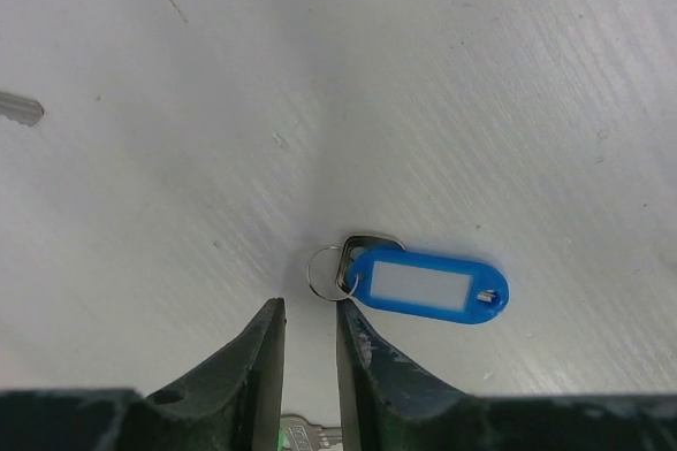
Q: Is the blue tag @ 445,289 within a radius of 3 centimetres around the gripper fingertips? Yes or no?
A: no
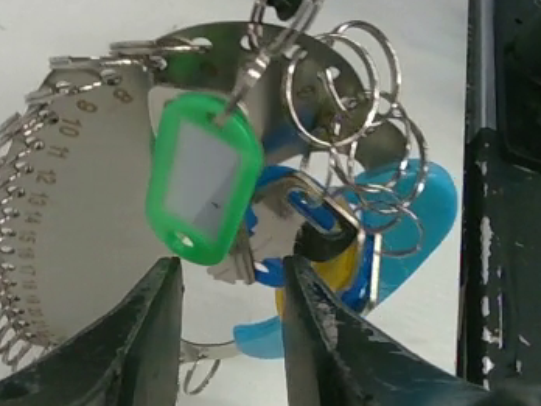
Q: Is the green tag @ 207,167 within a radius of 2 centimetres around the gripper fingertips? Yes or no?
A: no
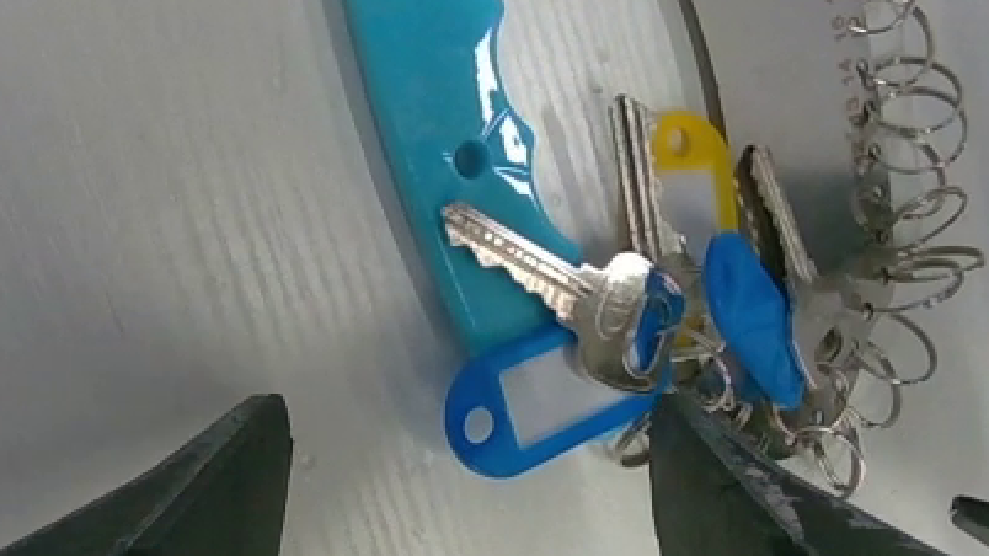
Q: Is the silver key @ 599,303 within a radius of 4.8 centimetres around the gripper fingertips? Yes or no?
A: yes
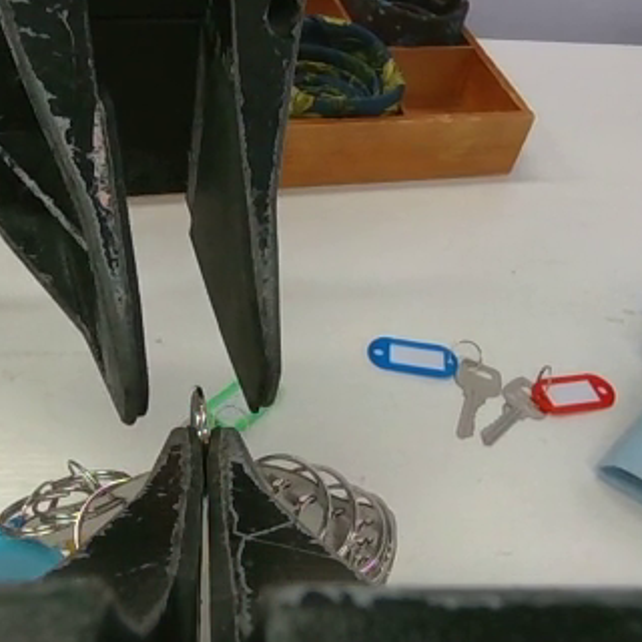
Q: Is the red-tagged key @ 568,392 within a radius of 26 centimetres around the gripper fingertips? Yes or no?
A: no
